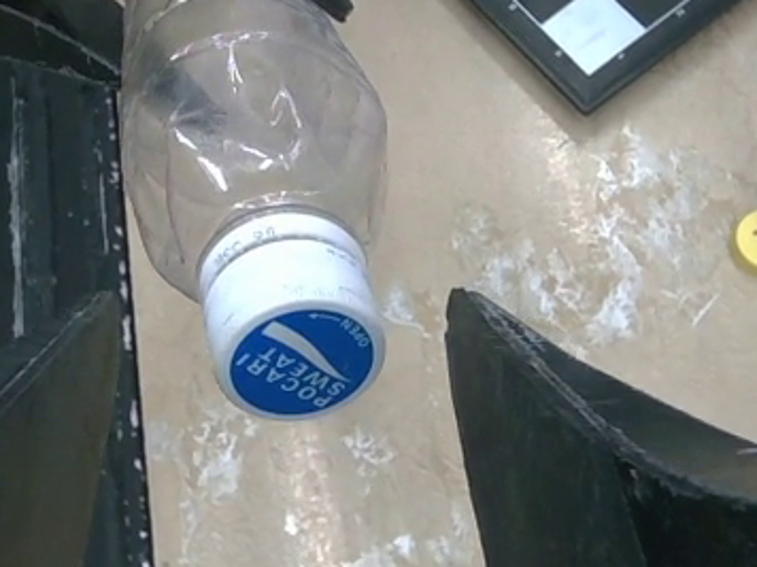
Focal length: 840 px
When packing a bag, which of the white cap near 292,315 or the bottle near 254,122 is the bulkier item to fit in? The bottle
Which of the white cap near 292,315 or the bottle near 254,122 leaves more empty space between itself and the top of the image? The white cap
